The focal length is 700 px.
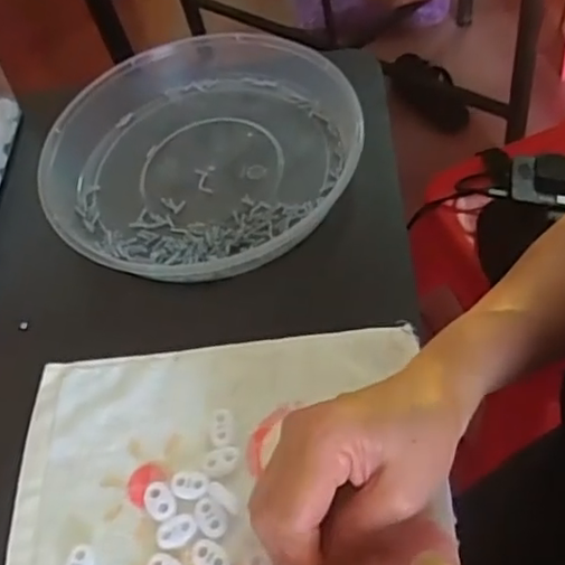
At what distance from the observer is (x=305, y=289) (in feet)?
2.088

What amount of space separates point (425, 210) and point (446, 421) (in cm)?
53.0

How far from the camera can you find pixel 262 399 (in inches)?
16.58

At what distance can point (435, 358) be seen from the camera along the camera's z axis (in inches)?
14.70

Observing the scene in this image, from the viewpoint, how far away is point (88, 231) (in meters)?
0.519

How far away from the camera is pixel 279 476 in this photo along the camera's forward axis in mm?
334

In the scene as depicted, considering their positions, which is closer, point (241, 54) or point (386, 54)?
point (241, 54)

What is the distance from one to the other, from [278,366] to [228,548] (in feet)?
0.347

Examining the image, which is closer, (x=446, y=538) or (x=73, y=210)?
(x=446, y=538)

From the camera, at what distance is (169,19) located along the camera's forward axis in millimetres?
1622

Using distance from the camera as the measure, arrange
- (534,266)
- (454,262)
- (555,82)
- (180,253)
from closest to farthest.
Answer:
(534,266) → (180,253) → (454,262) → (555,82)

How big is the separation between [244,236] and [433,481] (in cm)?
22.7

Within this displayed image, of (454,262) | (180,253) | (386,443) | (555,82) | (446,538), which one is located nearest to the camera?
(386,443)

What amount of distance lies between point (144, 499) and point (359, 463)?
138mm

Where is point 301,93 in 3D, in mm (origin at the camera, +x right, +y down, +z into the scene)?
(16, -155, 563)

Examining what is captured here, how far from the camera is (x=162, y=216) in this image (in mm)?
521

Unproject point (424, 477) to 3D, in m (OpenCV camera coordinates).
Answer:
(0.068, 0.092, 0.336)

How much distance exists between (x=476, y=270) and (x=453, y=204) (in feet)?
0.278

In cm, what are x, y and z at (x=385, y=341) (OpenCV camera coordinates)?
(6.4, 3.6, 43.4)

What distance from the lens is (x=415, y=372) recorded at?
0.365 metres

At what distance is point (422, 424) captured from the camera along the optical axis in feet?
1.101

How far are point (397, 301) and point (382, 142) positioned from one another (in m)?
0.162

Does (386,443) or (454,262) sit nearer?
(386,443)
